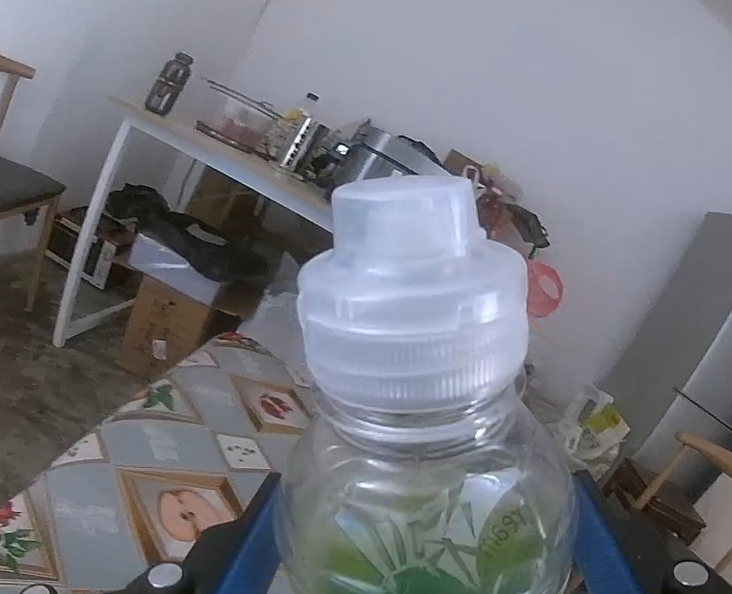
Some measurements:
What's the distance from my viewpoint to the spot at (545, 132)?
Looks like 214.7 cm.
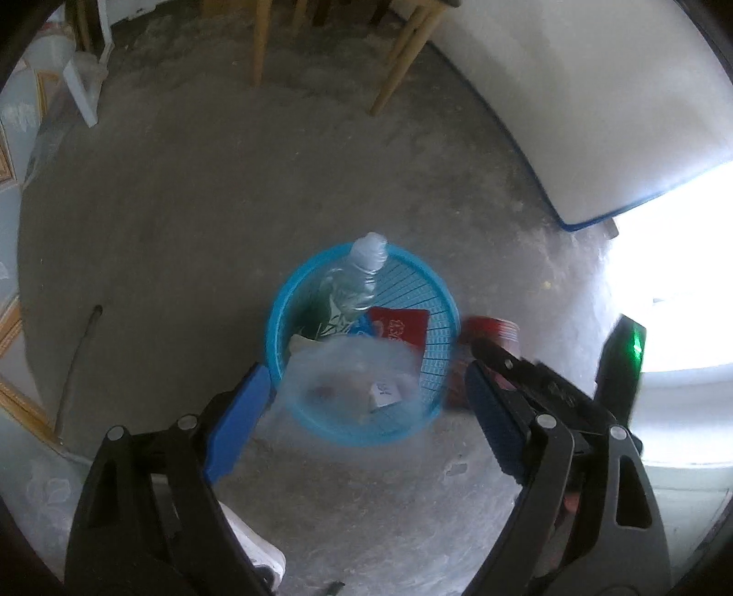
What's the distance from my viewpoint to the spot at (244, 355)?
Looks like 45.9 cm.
